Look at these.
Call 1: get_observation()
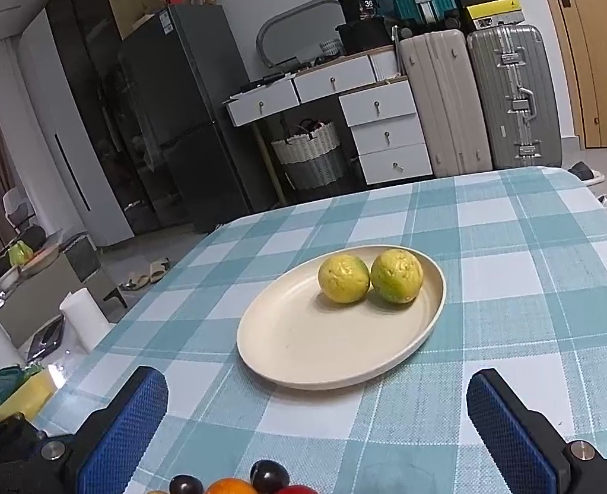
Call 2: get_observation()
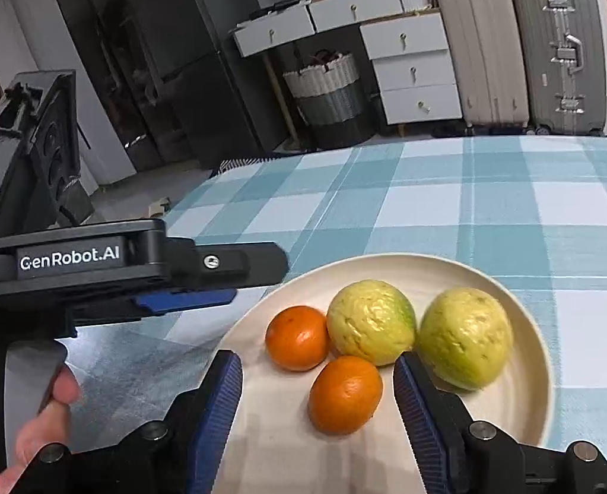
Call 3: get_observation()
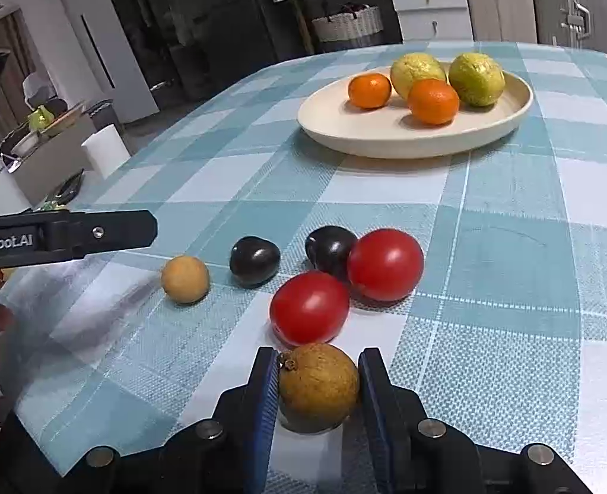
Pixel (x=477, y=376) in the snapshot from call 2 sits 151 millimeters from the camera.
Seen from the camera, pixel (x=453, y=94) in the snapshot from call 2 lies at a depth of 1380 millimeters.
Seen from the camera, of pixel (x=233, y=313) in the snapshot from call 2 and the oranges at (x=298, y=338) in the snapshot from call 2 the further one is pixel (x=233, y=313) in the snapshot from call 2.
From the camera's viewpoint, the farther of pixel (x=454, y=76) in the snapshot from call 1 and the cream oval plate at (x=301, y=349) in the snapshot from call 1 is pixel (x=454, y=76) in the snapshot from call 1.
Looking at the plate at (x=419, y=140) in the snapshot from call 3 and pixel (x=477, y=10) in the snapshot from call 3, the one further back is pixel (x=477, y=10) in the snapshot from call 3.
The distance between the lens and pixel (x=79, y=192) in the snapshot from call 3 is 782 millimeters.
